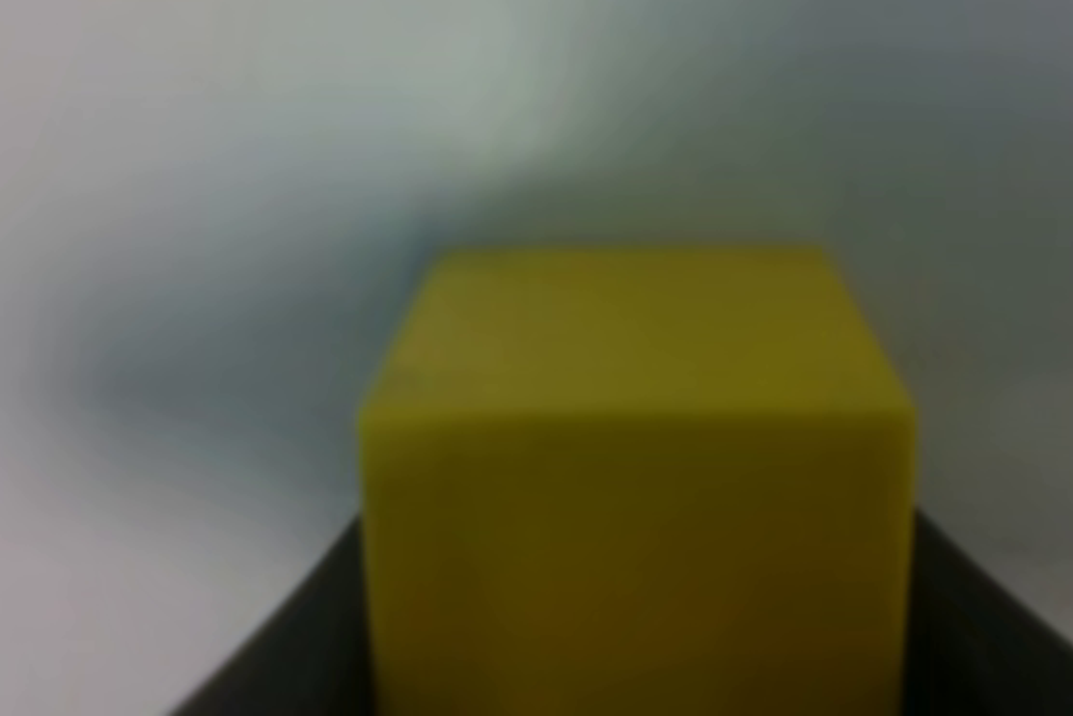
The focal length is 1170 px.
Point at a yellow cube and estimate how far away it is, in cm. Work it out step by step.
Position in the image: (633, 485)
Endpoints: (361, 481), (913, 481)
Span in pixels = 913 - 361 = 552 px
True span ≈ 4.3 cm
Depth = focal length · true span / span in pixels = 1170 · 4.3 / 552 = 9.1 cm
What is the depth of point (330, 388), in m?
0.13
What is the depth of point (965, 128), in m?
0.12
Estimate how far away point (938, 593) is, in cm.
9.8
